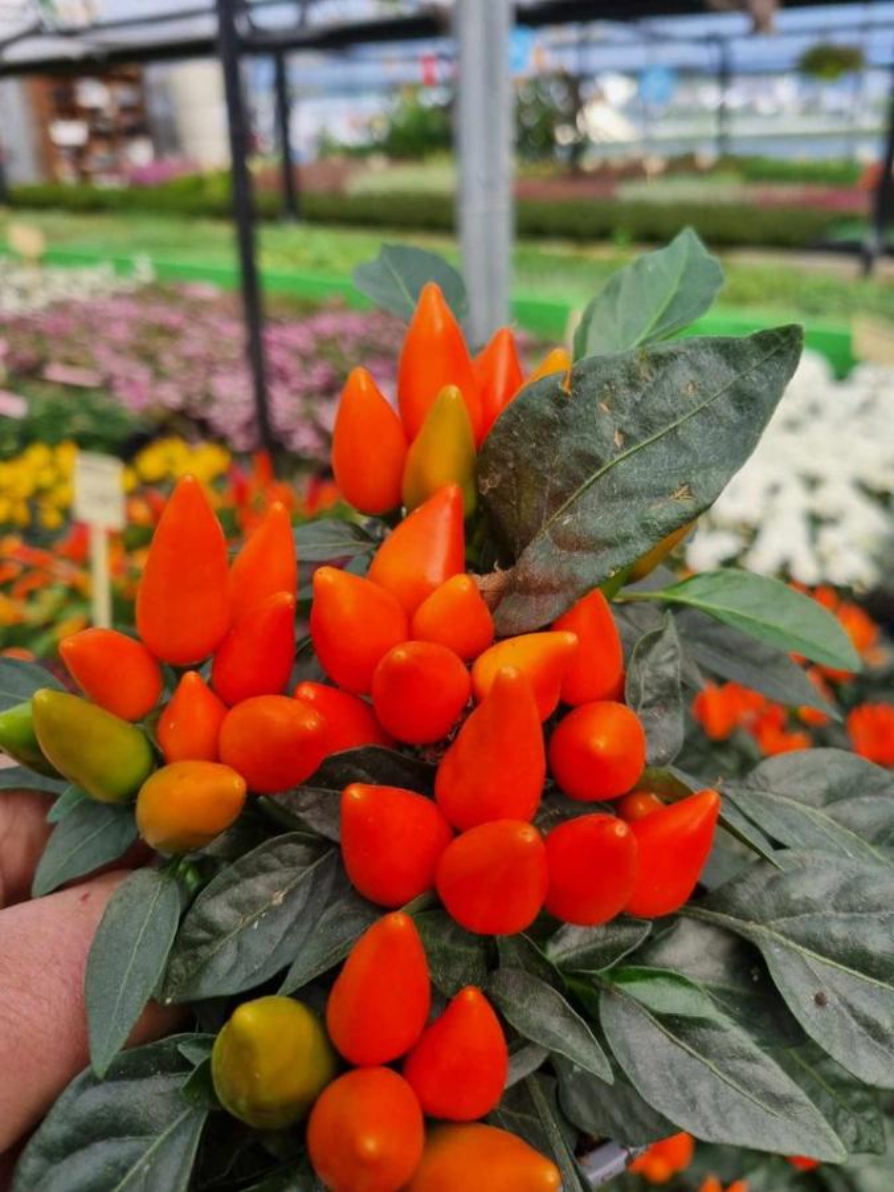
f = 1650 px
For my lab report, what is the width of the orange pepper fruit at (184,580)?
1.5 cm

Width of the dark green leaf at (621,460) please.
3.2 cm

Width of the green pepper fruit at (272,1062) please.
1.9 cm

